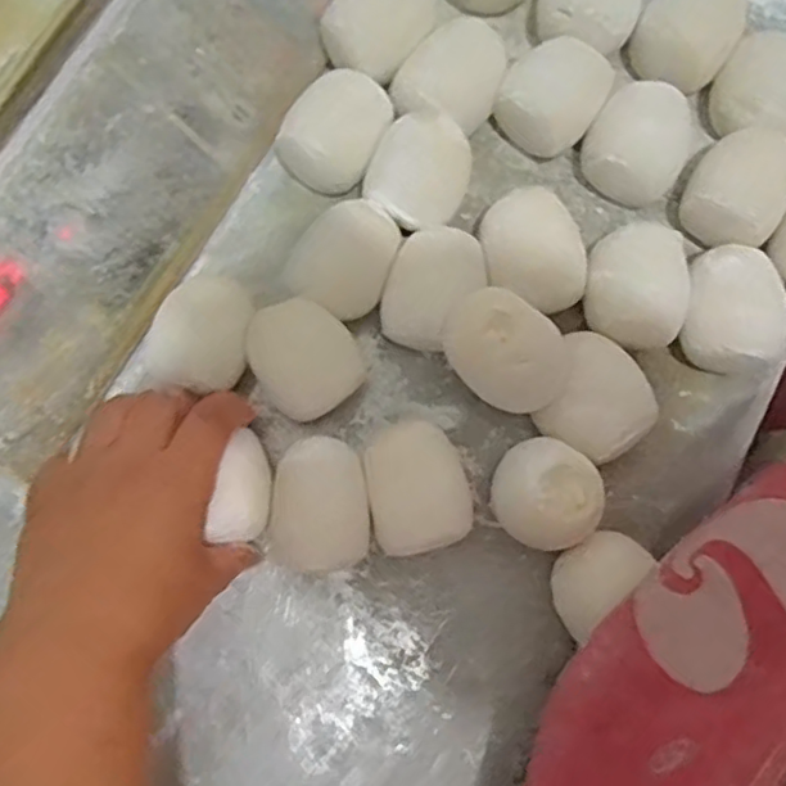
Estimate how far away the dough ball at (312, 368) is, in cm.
39.4
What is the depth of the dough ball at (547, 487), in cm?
37.4
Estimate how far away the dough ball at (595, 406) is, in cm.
39.0
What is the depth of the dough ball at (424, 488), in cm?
38.6
